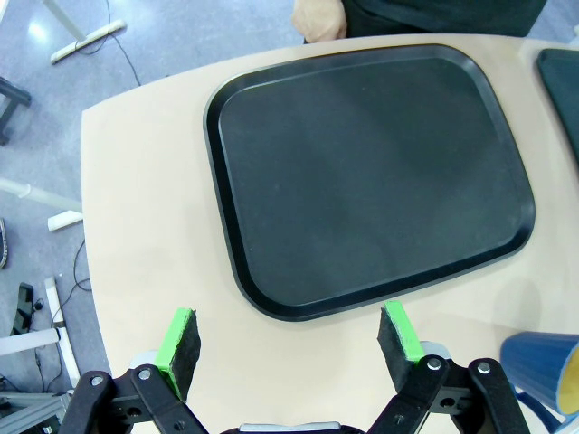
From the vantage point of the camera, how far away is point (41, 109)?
4.452 ft

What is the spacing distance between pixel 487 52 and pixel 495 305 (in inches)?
13.10

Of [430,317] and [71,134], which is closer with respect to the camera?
[430,317]

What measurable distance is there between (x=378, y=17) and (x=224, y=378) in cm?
50.2

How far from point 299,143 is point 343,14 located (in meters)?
0.256

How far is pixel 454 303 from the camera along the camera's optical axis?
30.8cm

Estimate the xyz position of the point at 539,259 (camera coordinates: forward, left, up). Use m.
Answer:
(0.311, -0.303, -0.044)

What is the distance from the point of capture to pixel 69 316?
1.182m

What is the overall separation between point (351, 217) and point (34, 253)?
5.136ft

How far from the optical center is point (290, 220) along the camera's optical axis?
320 mm

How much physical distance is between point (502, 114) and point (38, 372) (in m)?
1.919

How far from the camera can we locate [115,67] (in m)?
1.349

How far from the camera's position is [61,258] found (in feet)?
3.998

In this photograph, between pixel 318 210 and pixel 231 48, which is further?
pixel 231 48

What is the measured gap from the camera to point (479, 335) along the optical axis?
30.2 cm

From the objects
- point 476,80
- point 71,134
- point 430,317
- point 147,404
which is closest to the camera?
point 147,404

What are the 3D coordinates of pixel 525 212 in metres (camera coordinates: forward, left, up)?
(0.312, -0.276, 0.014)

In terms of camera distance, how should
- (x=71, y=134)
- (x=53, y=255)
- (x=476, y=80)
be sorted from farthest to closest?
(x=71, y=134) > (x=53, y=255) > (x=476, y=80)

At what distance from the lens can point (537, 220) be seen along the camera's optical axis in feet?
1.041

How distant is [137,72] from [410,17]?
1.379 m

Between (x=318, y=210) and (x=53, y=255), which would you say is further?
(x=53, y=255)

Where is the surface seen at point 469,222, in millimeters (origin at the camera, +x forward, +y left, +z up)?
(315, -195, 1)

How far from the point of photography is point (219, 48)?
4.351ft
